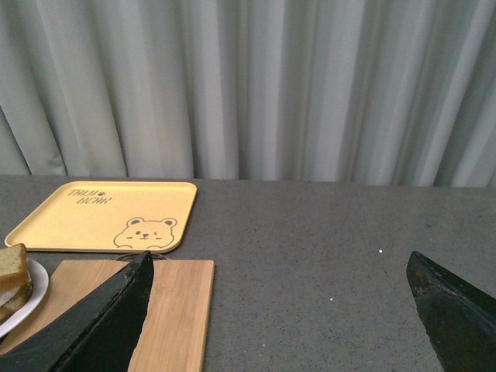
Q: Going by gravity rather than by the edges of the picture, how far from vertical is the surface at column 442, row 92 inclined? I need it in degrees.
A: 2
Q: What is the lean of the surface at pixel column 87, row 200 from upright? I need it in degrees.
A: 89
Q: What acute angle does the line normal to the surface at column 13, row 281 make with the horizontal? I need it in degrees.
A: 18
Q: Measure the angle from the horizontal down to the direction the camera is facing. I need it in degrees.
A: 29
